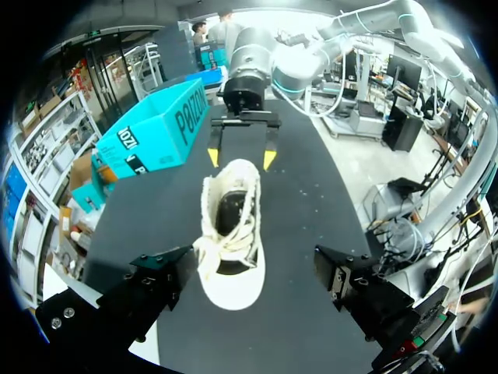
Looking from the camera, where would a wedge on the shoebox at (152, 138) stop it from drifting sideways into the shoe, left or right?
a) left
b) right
b
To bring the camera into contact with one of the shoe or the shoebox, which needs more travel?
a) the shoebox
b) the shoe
a
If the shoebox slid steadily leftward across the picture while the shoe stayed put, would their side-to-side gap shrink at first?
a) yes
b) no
b
